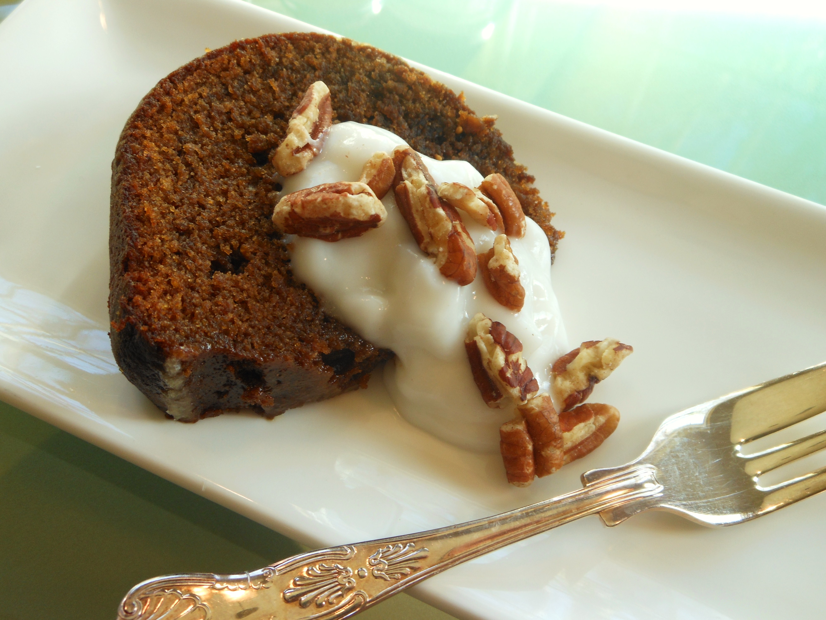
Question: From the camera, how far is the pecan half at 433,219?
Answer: The distance between the lens and the pecan half at 433,219 is 5.6 inches.

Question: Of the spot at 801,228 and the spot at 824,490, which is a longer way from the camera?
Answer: Of the spot at 801,228 and the spot at 824,490, the one farther from the camera is the spot at 801,228.

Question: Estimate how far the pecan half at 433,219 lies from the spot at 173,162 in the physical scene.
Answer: From the spot at 173,162 to the pecan half at 433,219 it is 1.9 inches.

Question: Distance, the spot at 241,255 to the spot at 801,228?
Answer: The distance of the spot at 241,255 from the spot at 801,228 is about 4.8 inches.

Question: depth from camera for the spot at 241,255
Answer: In this image, the depth of the spot at 241,255 is roughly 5.7 inches.

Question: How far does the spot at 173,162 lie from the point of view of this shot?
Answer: The spot at 173,162 appears at a camera distance of 5.7 inches.

